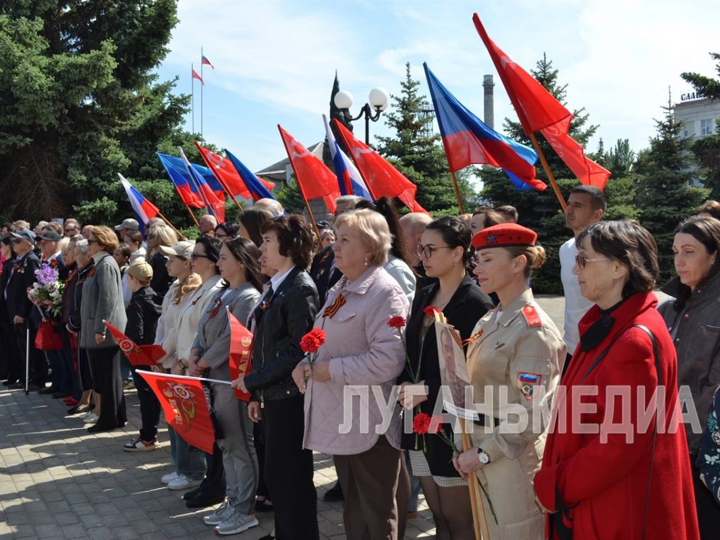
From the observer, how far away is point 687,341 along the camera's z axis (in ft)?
11.7

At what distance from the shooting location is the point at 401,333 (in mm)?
3994

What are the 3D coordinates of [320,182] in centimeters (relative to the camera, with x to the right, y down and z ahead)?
(-53, -119, 984)

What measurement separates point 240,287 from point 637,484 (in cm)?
343

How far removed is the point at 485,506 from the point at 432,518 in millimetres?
2240

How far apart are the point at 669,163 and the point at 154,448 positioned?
22096mm

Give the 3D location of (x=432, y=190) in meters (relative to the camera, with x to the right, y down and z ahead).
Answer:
(2.44, -2.71, 24.42)

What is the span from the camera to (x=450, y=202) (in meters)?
24.3

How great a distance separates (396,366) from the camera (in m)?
3.90

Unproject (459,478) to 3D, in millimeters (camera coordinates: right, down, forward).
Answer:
(503, 1049, 3638)

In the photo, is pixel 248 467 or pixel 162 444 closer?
pixel 248 467

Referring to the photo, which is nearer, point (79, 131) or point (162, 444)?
point (162, 444)

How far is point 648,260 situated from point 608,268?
16 centimetres

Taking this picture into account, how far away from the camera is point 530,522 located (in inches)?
125

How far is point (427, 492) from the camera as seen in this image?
382 centimetres

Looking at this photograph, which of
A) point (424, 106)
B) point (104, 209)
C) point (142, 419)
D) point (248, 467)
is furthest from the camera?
point (424, 106)

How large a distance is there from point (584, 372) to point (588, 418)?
17 centimetres

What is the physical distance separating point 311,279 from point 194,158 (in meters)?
19.7

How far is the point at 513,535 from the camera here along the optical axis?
3.14 metres

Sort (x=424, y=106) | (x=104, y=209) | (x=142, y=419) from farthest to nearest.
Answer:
(x=424, y=106) → (x=104, y=209) → (x=142, y=419)

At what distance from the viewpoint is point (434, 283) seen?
4116mm

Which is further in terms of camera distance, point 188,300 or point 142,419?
point 142,419

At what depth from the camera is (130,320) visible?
7443 millimetres
